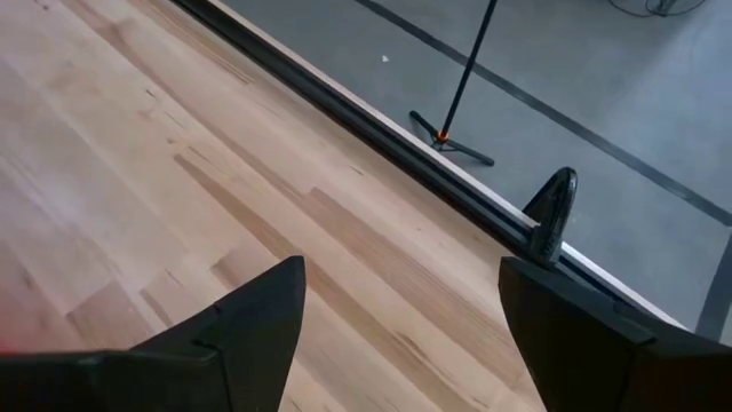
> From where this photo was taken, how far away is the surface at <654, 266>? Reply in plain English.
Seen from the camera, the surface at <654, 266> lies at a depth of 136.8 centimetres.
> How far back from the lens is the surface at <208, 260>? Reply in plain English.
The range from the camera to the surface at <208, 260> is 29.7 centimetres.
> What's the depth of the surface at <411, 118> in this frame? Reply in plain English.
From the lens, the surface at <411, 118> is about 163.0 centimetres away.
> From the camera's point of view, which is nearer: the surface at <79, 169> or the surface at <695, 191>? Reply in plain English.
Between the surface at <79, 169> and the surface at <695, 191>, the one that comes first in depth is the surface at <79, 169>.
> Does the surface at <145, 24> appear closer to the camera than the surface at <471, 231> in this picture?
no
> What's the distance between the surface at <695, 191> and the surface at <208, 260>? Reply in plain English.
The straight-line distance between the surface at <695, 191> and the surface at <208, 260> is 199.2 centimetres.
